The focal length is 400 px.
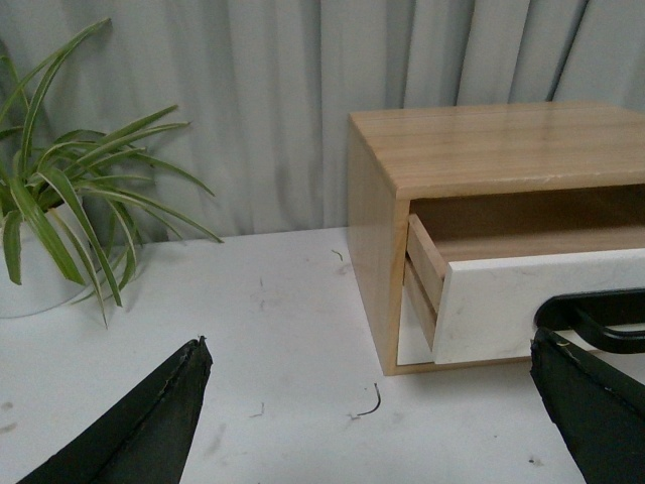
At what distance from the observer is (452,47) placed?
0.555 meters

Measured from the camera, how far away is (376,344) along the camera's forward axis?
1.457 ft

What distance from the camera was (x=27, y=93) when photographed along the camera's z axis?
513 mm

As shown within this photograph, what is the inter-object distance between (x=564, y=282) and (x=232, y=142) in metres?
0.484

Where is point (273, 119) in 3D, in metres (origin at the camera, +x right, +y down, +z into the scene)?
(-0.071, -0.185, 0.580)

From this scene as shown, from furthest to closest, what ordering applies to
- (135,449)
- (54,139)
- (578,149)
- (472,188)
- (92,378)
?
1. (54,139)
2. (92,378)
3. (578,149)
4. (472,188)
5. (135,449)

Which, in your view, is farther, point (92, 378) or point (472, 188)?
point (92, 378)

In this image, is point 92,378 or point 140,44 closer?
point 92,378

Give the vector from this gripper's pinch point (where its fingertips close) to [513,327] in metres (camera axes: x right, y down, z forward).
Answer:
(0.115, 0.030, 0.158)

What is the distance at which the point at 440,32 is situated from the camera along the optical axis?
535 millimetres

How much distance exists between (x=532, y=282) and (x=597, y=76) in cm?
53.1

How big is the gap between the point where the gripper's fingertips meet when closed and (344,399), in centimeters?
32.2

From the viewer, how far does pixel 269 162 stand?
0.617 m

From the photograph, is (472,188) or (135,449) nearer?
(135,449)

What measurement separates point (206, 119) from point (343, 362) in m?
0.385

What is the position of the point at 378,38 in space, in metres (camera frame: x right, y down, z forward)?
(0.074, -0.277, 0.531)

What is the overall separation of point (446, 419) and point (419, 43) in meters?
0.465

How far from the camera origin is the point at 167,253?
645 mm

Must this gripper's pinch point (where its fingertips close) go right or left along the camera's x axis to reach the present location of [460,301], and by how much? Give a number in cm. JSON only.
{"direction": "right", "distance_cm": 7.5}

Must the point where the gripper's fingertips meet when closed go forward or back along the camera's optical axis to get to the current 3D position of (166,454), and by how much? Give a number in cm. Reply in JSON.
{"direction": "back", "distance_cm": 2.3}

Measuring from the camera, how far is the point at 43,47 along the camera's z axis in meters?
0.499

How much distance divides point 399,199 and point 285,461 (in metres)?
0.241

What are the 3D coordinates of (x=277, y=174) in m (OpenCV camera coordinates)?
(-0.070, -0.114, 0.629)

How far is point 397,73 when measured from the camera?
0.565 meters

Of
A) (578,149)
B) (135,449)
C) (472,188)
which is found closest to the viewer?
(135,449)

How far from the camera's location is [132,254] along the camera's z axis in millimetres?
566

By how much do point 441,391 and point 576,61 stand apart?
516mm
